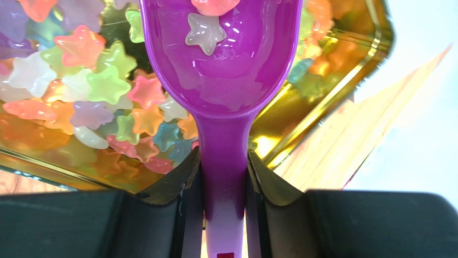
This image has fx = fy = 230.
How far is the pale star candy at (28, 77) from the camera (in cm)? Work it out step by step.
Physical size ≈ 1.8 cm
Edges: (20, 88), (42, 59)
Size in the image = sqrt((42 - 20)^2 + (88 - 59)^2) = 36 px
Distance = focal length * physical size / size in the image = 230 * 1.8 / 36 = 11.5 cm
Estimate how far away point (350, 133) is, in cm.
24.8
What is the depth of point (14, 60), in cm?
10.8
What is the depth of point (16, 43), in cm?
10.6
